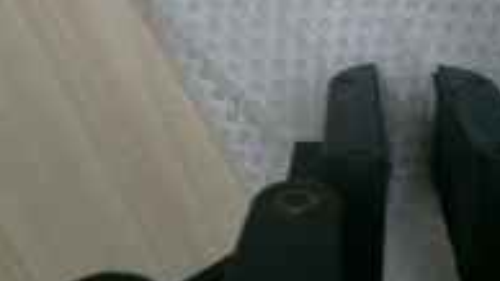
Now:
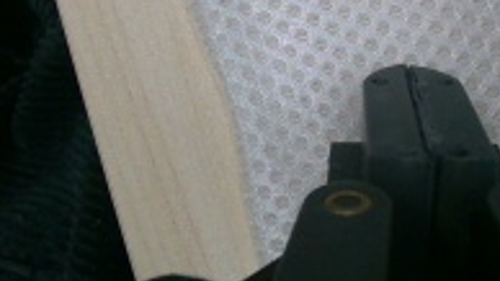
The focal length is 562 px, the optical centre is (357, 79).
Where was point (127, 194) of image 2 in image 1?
out of view
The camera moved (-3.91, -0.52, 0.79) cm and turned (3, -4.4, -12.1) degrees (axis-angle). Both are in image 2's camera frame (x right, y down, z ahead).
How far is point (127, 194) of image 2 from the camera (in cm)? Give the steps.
In image 1: out of view, so can't triangulate
Depth by eye ~ 11.8 cm
